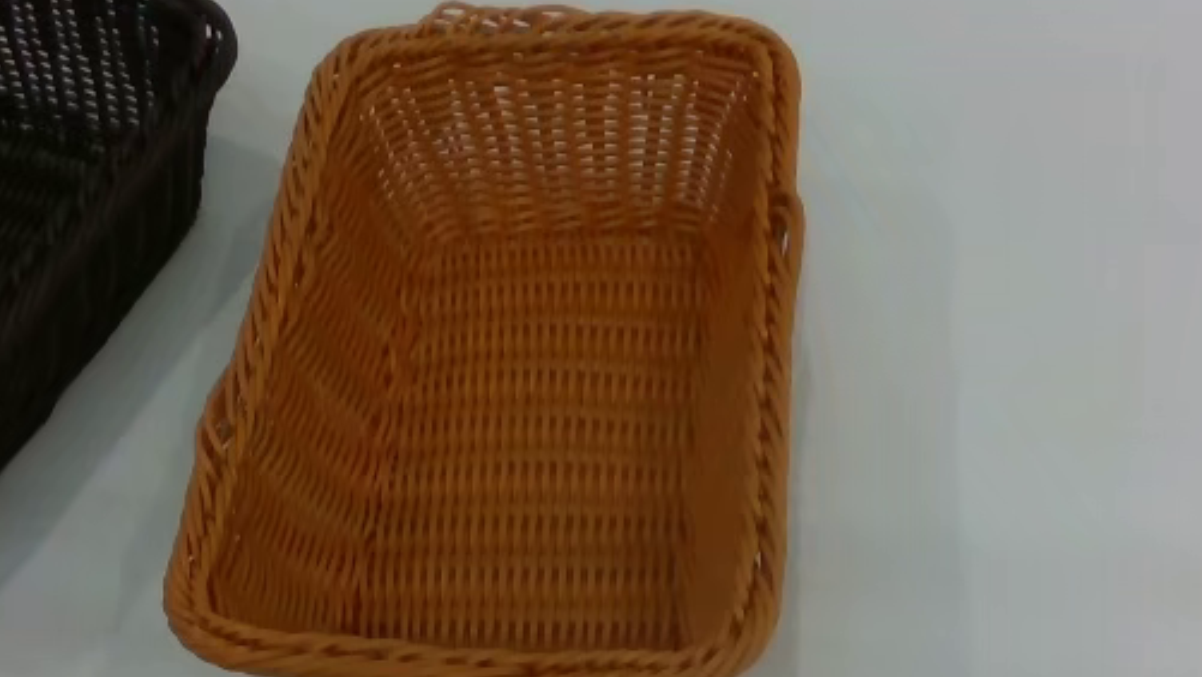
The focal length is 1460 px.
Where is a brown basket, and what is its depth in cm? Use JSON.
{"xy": [490, 464], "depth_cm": 57.2}
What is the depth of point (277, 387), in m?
0.521
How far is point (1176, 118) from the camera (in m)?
0.630
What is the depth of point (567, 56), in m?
0.567
